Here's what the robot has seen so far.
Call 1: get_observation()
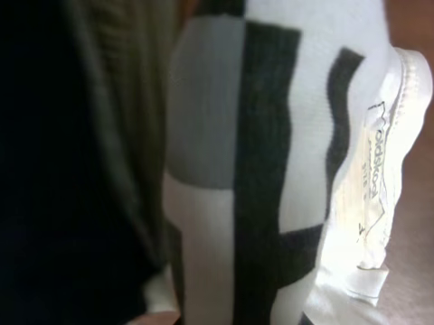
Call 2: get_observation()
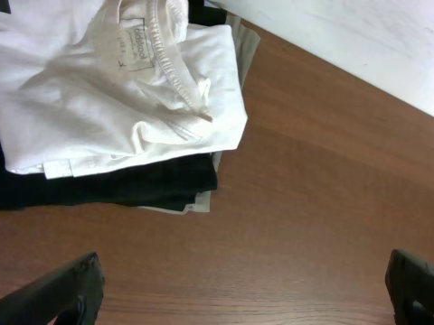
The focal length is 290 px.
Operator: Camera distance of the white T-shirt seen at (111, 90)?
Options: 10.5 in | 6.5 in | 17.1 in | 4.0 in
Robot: 10.5 in
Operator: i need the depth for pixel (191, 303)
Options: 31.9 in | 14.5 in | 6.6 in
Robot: 14.5 in
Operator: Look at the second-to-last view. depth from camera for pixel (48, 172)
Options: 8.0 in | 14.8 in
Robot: 8.0 in
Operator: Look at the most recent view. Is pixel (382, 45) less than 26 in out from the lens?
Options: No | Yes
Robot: Yes
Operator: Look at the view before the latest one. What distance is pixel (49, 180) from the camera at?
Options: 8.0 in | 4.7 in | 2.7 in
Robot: 8.0 in
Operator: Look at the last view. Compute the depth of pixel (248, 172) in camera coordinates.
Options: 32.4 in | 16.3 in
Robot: 16.3 in
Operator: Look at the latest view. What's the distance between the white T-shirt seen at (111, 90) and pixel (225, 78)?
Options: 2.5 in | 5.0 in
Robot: 5.0 in
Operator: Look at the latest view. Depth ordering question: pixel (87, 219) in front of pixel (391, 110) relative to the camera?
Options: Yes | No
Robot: Yes
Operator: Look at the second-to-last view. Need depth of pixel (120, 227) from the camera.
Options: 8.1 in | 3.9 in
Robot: 8.1 in
